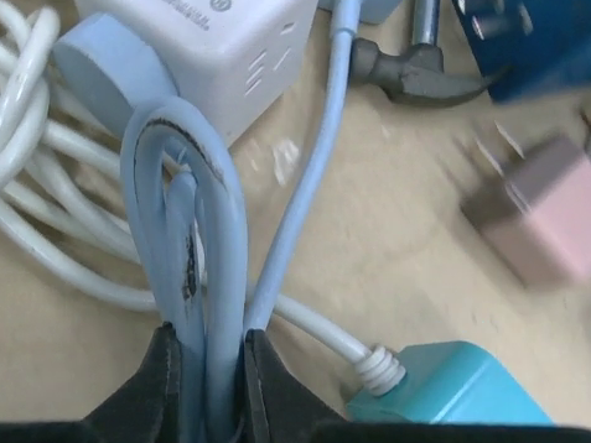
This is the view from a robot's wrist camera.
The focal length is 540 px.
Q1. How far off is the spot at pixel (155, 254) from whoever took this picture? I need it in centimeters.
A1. 12 cm.

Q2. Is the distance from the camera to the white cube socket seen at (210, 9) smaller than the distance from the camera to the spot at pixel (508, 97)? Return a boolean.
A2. True

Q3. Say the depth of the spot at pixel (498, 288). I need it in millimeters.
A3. 219 mm.

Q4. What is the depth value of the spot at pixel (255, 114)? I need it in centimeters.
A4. 19 cm.

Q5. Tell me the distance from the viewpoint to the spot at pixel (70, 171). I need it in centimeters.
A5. 18 cm.

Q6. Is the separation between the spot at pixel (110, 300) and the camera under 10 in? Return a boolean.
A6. True

